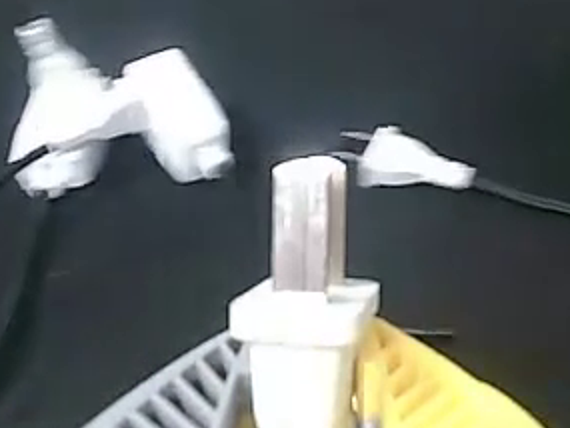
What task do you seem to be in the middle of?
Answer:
Handling electrical plugs
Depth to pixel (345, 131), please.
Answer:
14.7 inches
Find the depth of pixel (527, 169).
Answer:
13.7 inches
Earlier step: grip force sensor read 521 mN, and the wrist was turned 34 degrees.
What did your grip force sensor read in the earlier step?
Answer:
521 mN
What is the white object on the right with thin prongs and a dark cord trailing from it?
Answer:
It is an electrical plug on a cord.
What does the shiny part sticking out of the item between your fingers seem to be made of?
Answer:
It seems to be made of metal.
